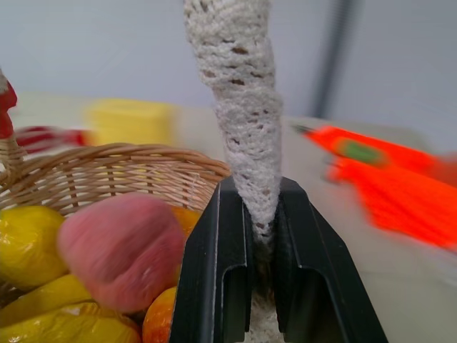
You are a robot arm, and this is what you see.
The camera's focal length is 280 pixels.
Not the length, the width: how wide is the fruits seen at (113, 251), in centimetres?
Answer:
Around 6.4 centimetres, I'd say.
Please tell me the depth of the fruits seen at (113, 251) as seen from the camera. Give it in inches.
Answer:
Maybe 5.8 inches.
